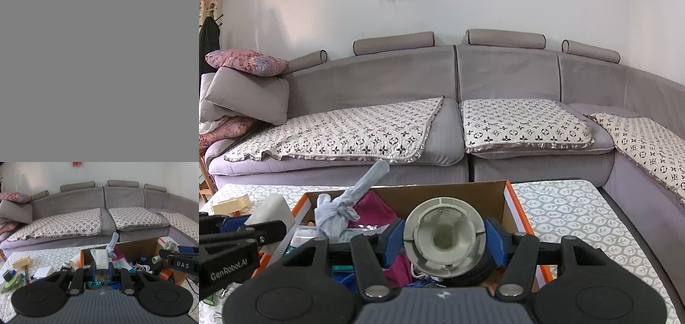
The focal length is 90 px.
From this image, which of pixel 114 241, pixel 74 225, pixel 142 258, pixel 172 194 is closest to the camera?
pixel 114 241

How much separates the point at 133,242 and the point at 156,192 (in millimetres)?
1386

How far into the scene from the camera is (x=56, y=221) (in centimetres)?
81.7

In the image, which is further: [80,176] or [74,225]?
[80,176]

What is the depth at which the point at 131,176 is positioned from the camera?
3.342 feet

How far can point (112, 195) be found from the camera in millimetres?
1074

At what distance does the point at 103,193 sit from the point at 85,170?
40.9cm

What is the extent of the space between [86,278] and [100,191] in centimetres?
115.6

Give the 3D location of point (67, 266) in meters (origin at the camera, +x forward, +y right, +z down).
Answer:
(0.246, -0.103, 0.069)

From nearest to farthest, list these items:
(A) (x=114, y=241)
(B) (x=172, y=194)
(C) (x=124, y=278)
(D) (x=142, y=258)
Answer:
1. (C) (x=124, y=278)
2. (A) (x=114, y=241)
3. (D) (x=142, y=258)
4. (B) (x=172, y=194)

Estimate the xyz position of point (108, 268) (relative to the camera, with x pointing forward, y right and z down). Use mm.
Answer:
(108, 7, 31)

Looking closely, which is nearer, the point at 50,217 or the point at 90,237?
the point at 90,237

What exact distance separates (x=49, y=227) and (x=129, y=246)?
666mm

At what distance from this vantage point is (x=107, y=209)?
1.136 meters

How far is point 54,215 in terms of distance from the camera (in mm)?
1076

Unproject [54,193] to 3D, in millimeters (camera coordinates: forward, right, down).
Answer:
(970, -629, -630)

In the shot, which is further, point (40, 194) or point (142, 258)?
point (40, 194)

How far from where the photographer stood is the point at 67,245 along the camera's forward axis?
65.9 cm

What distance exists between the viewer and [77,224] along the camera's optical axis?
659 millimetres

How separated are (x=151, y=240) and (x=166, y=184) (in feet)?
5.377

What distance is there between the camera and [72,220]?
2.478 feet

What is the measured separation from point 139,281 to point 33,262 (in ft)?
1.264

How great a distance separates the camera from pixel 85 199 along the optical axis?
1054 mm
